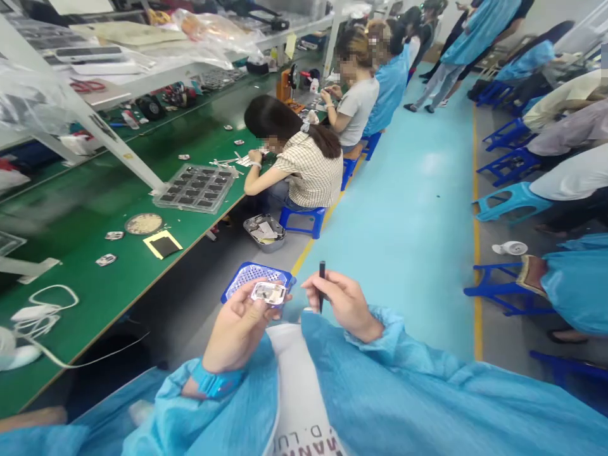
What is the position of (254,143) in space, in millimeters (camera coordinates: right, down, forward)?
(-264, -603, 1042)

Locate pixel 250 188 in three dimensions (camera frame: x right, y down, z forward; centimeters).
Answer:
(-22.2, -22.0, 81.6)

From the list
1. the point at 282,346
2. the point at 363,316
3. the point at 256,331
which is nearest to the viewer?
the point at 363,316

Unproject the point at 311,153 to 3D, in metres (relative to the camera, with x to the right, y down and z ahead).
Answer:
(0.028, -0.378, 0.744)

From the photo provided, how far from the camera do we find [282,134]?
734mm

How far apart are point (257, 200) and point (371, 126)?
4.639 feet

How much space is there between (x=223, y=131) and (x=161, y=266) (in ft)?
3.44

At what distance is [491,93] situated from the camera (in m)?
3.13

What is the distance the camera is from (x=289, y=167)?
75.8cm

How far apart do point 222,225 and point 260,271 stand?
779mm

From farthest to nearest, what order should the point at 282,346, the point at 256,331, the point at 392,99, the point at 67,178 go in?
the point at 392,99 → the point at 67,178 → the point at 282,346 → the point at 256,331

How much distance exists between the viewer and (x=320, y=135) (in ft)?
2.46

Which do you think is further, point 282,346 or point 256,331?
point 282,346

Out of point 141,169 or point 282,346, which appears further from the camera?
point 141,169

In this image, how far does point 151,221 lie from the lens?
73.8 centimetres

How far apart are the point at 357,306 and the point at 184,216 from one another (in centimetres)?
76.7

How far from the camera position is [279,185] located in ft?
3.75

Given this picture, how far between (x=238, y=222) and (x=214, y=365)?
1.34 metres

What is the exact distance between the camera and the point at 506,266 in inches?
63.13

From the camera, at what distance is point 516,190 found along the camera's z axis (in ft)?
5.50

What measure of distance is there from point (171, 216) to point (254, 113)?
0.60m

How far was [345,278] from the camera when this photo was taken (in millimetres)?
294

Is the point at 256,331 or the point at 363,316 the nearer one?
the point at 363,316
